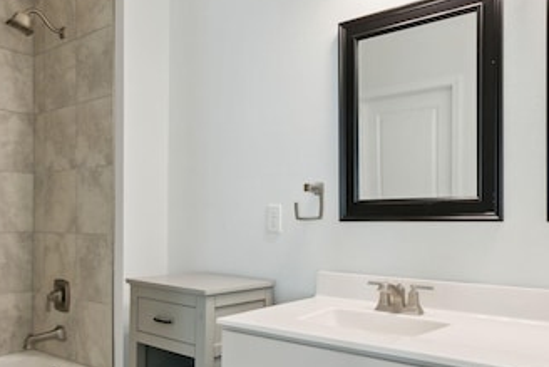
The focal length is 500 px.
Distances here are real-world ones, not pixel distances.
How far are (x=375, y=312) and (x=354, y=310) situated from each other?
0.08 m

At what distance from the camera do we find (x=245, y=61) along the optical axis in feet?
7.22

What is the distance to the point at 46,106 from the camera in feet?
9.31

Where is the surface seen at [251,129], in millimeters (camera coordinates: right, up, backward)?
(-92, 222, -2158)

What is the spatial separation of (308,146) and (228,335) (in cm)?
83

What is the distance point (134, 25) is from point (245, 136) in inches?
30.6

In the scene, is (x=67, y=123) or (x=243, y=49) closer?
(x=243, y=49)

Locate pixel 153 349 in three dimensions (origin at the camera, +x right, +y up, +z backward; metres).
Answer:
(-0.51, -0.70, -2.07)

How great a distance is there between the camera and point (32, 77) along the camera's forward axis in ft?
9.64

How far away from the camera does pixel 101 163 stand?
2440 mm

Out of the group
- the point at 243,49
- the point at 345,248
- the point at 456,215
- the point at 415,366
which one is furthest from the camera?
the point at 243,49

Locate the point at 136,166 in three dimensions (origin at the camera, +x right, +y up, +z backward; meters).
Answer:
(-0.64, 0.07, -2.38)

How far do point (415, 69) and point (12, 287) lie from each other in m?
2.40

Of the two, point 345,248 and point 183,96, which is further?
point 183,96

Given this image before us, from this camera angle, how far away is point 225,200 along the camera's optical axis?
2241mm

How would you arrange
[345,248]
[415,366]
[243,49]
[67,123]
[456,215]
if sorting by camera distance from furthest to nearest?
[67,123], [243,49], [345,248], [456,215], [415,366]

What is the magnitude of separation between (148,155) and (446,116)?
4.65 feet

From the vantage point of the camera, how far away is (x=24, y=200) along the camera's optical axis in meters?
2.86

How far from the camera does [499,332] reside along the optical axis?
4.04ft

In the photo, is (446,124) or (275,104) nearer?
(446,124)

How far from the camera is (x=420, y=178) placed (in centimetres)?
165

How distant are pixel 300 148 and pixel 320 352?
948 mm

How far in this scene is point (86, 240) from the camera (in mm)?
2494
